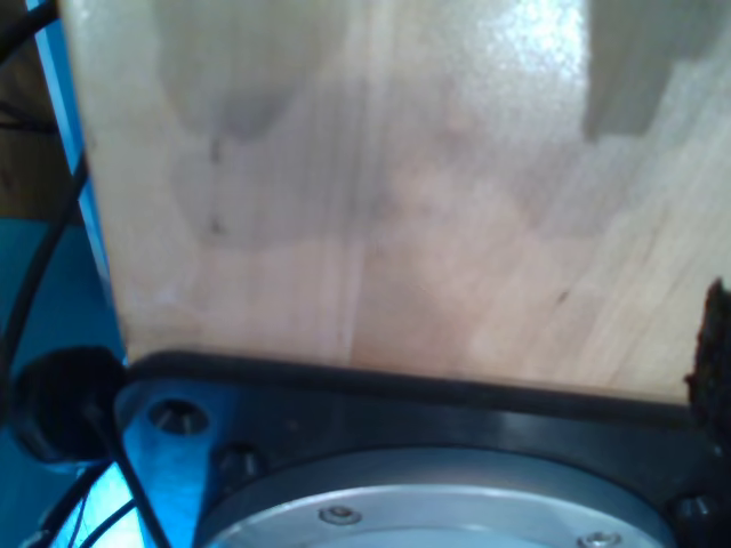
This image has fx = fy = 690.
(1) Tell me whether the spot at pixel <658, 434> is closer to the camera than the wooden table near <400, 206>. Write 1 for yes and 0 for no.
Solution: 0
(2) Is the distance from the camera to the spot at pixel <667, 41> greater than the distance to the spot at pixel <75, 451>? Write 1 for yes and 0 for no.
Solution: 0
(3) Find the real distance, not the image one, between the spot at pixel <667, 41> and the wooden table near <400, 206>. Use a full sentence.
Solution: A string stretched from the spot at pixel <667, 41> to the wooden table near <400, 206> would measure 4.3 cm.
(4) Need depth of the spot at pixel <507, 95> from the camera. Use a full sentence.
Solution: In camera coordinates, the spot at pixel <507, 95> has a depth of 9.6 cm.
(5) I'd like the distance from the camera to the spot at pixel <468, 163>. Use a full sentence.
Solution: The distance from the camera to the spot at pixel <468, 163> is 10.3 cm.
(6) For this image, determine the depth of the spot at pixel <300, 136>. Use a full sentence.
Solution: From the lens, the spot at pixel <300, 136> is about 10.1 cm away.
